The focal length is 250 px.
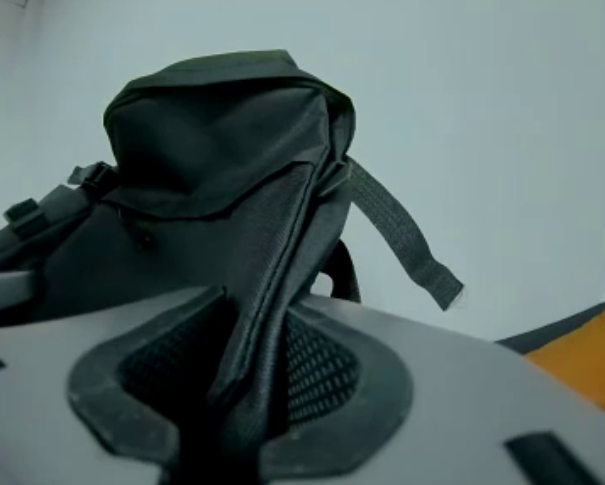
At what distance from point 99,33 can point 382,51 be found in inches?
42.87

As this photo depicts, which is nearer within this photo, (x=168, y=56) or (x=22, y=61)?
(x=168, y=56)

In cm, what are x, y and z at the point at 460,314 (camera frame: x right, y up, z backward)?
(33.6, -16.6, -54.5)

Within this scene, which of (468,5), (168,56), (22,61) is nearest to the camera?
(468,5)

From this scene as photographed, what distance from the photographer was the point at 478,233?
19.71 inches

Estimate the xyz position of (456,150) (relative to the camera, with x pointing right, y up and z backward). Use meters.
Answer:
(0.318, 0.165, -0.472)

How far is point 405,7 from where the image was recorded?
407mm

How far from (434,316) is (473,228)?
0.198 metres

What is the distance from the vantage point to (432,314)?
0.558 metres

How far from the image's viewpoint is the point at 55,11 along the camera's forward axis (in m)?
0.610

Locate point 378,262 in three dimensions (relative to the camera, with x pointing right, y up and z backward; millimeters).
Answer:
(160, -44, -559)

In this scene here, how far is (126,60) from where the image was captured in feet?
1.922

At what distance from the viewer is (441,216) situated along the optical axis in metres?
0.510

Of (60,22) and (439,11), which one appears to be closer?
(439,11)

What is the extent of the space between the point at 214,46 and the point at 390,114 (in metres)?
0.493

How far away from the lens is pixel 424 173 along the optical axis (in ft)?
1.632

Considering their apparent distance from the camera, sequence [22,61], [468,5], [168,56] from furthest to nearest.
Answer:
[22,61]
[168,56]
[468,5]

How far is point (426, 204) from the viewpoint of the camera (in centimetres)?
51.1

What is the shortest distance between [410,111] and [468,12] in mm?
278

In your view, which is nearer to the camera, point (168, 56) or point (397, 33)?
point (397, 33)

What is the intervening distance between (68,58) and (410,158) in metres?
1.423

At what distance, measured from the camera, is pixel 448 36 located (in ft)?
1.342

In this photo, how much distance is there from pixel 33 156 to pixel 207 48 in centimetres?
116.7
